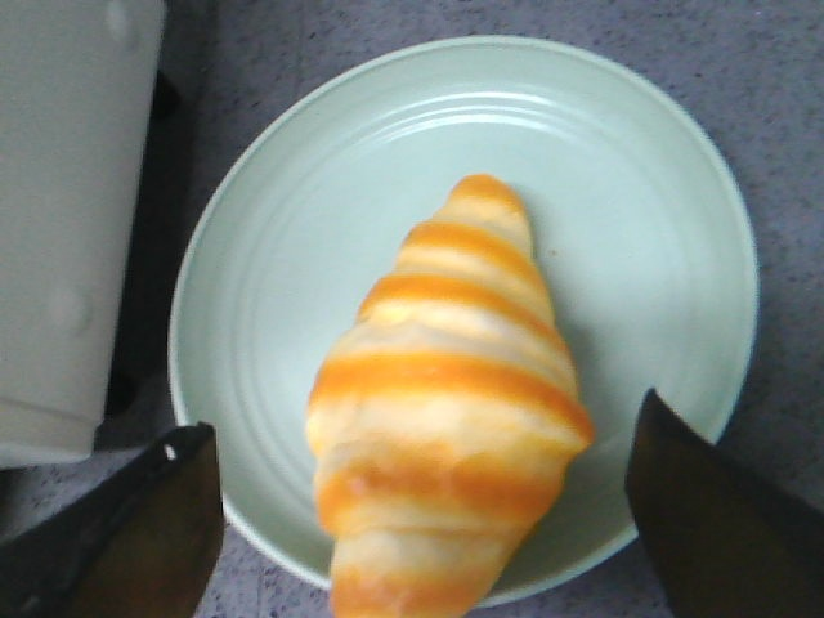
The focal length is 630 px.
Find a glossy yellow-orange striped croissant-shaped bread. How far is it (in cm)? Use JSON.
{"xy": [444, 412], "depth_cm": 16.1}
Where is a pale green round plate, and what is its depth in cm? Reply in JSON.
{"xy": [645, 180], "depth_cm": 22.4}
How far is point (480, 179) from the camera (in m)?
0.226
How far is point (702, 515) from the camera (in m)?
0.090
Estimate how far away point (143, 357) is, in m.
0.269
